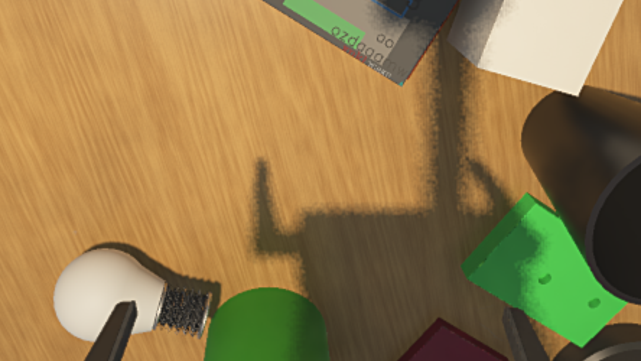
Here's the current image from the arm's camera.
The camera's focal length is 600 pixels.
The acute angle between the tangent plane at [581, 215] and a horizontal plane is 84°.
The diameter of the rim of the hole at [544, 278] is 0.008 meters.
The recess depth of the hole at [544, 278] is 0.006 meters.
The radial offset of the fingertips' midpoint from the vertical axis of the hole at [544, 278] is 0.184 meters.
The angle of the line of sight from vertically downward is 27°.
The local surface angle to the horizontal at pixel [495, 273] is 0°.
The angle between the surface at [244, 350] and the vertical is 0°.
